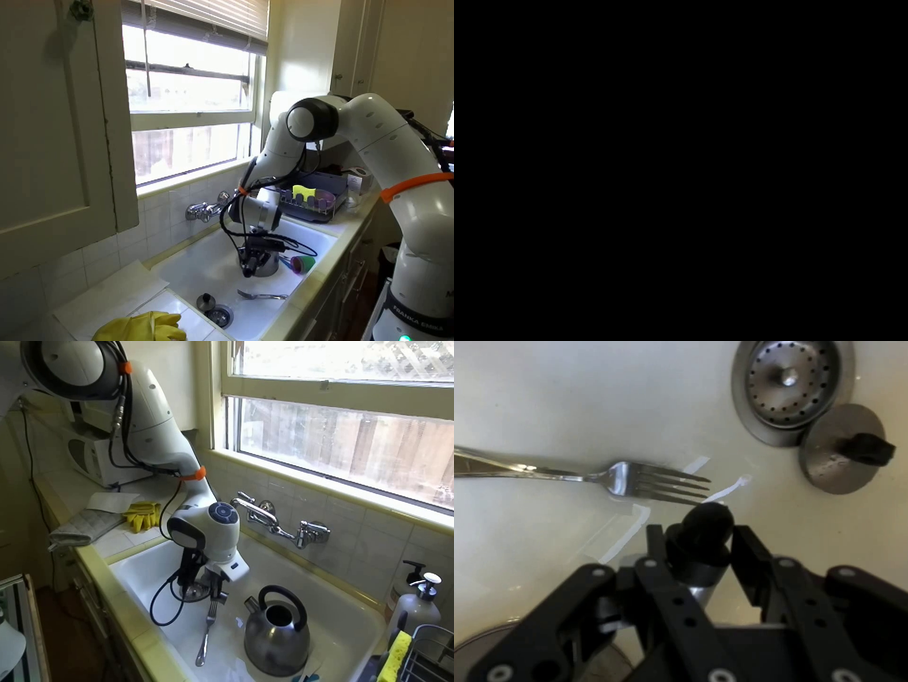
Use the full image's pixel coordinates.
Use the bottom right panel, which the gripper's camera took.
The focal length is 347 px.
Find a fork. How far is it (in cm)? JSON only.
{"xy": [541, 473], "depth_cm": 24.4}
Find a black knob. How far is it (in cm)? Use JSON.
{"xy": [869, 450], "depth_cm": 25.6}
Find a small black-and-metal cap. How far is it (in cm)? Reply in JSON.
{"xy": [699, 559], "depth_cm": 16.0}
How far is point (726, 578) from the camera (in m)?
0.310
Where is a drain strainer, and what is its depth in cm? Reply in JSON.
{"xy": [789, 384], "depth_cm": 27.8}
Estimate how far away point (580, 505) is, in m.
0.259
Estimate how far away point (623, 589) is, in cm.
11.8
